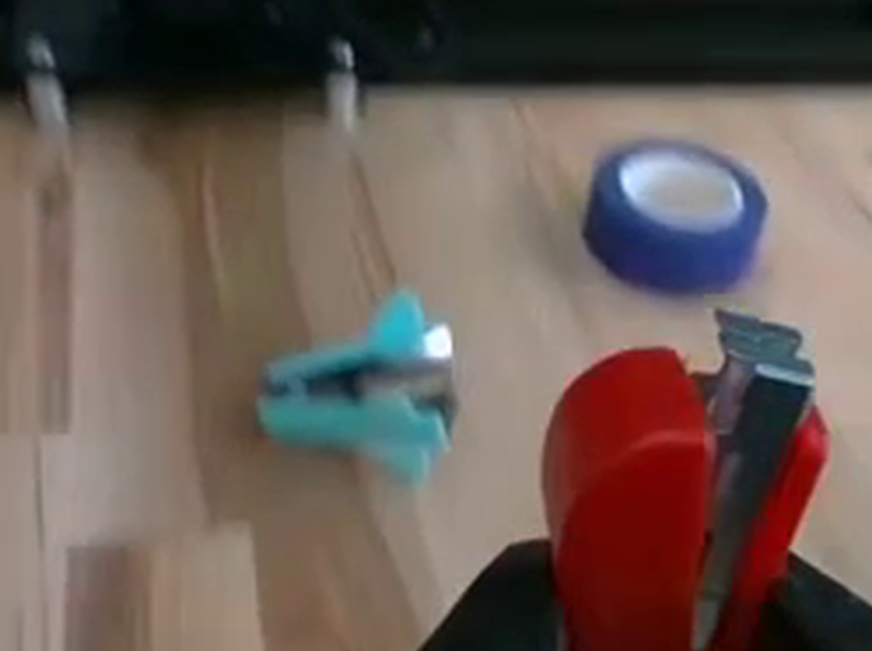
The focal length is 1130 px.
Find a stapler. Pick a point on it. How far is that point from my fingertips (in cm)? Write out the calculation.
Where the fingertips would meet: at (667, 584), depth ≈ 10.9 cm
Stapler: at (362, 393), depth ≈ 31.1 cm
Forward = object depth − fingertip depth = 31.1 − 10.9 = 20.2 cm
Right of the fingertips ≈ -6.4 cm
Down from the fingertips ≈ -1.8 cm
Straight-line distance = √(forward² + right² + down²) = √(20.2² + (-6.4)² + (-1.8)²) = 21.3 cm
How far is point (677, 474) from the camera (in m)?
0.085
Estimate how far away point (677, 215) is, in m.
0.384
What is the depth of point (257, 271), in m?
0.369
